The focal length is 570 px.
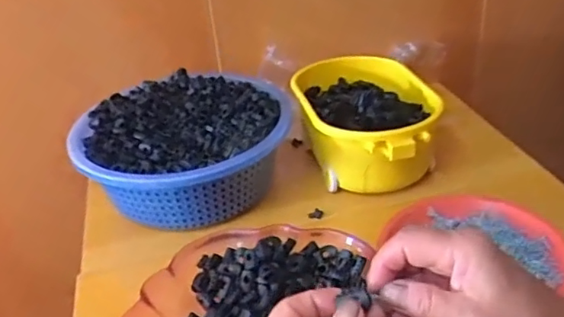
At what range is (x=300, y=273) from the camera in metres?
0.552

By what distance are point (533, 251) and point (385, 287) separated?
0.303m

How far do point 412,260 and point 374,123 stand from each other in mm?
379

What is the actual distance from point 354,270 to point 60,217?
0.564 meters

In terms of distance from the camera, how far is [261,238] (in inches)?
23.28

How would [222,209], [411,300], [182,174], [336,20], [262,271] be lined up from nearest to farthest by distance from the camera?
1. [411,300]
2. [262,271]
3. [182,174]
4. [222,209]
5. [336,20]

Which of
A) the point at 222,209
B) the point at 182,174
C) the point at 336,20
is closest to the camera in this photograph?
the point at 182,174

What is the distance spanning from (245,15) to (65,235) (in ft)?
1.772

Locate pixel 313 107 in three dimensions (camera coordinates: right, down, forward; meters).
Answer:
(0.039, -0.063, 0.702)

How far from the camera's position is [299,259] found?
22.09 inches

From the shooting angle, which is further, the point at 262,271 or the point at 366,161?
the point at 366,161

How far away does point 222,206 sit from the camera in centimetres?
67.5

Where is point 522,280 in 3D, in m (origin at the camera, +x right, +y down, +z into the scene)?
(0.136, 0.069, 0.323)

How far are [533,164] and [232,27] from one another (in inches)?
26.19

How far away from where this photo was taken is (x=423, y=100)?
73.2 centimetres

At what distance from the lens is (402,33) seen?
1381 mm

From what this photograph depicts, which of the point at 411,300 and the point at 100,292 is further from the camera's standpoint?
the point at 100,292

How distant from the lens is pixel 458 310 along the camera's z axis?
322mm

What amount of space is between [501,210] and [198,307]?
13.62 inches

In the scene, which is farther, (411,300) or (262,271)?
(262,271)

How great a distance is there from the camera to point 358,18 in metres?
1.281

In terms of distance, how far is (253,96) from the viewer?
747 millimetres

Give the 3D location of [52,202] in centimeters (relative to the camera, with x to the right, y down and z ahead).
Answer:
(-36.4, 7.0, 90.4)
